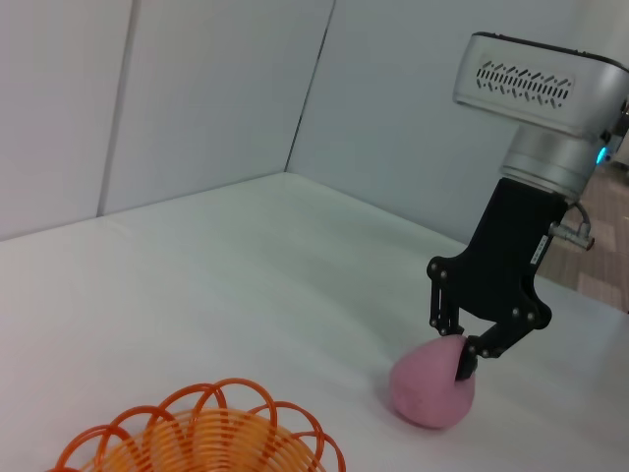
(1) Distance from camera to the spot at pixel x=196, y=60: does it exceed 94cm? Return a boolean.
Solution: false
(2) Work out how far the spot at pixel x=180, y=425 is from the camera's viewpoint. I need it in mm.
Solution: About 305mm.
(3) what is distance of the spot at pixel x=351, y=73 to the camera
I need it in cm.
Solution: The depth is 82.4cm.
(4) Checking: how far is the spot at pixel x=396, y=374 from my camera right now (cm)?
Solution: 41.3cm.
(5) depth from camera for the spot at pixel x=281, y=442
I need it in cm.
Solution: 32.2cm from the camera.
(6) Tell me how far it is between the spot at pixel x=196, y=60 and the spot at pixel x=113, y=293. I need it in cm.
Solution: The distance is about 26.5cm.
